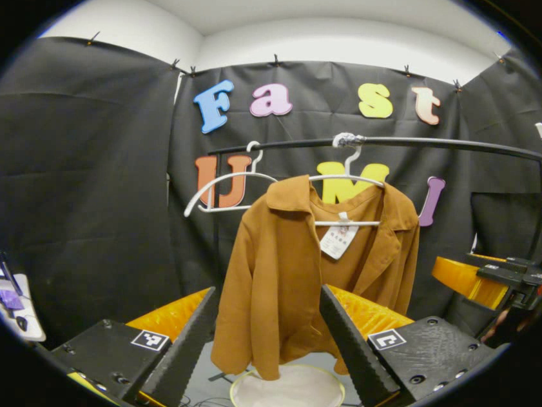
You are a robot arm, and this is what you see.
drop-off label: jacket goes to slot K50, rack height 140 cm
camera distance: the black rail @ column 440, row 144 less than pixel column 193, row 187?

Yes

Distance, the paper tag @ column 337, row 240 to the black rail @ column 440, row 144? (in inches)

10.3

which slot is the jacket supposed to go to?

slot K50

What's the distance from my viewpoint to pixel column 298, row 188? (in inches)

12.6

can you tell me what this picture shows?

a brown jacket hangs on a rail beside an empty white hanger, with black sheeting and colorful letters behind and gripper jaws in front.

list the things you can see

brown jacket, white hangers, black rail, colorful letters, black sheeting, gripper jaws

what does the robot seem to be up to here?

handling a jacket on a hanger

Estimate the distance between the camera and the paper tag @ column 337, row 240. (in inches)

13.5

